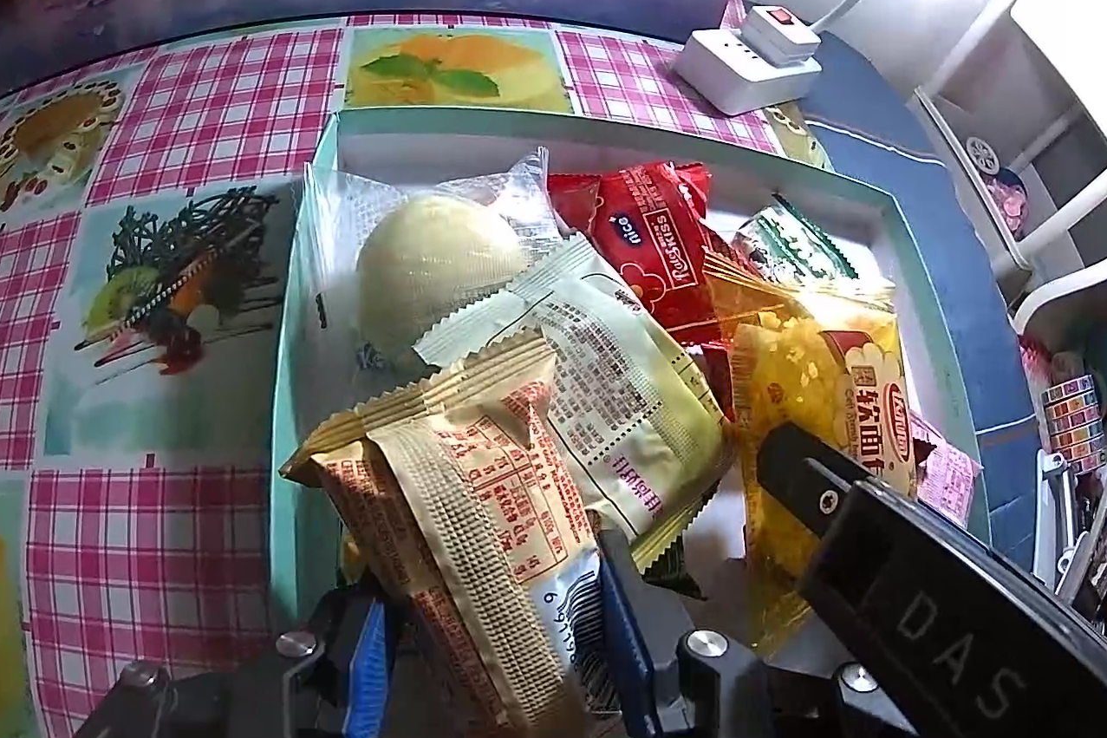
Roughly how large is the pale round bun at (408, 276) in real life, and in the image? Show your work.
Actual size ≈ 5.2 cm
Edge pixels: (358, 316), (493, 212)
Apparent size = sqrt((493 - 358)^2 + (316 - 212)^2) = 170 px
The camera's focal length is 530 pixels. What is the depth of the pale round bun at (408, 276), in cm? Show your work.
Depth = focal length * actual size / apparent size = 530 * 5.2 / 170 = 16.2 cm
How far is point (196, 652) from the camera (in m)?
0.142
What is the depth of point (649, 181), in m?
0.165
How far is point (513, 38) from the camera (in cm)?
24.9
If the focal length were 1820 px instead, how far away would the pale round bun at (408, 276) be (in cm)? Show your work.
Depth = focal length * actual size / apparent size = 1820 * 5.2 / 170 = 55.7 cm
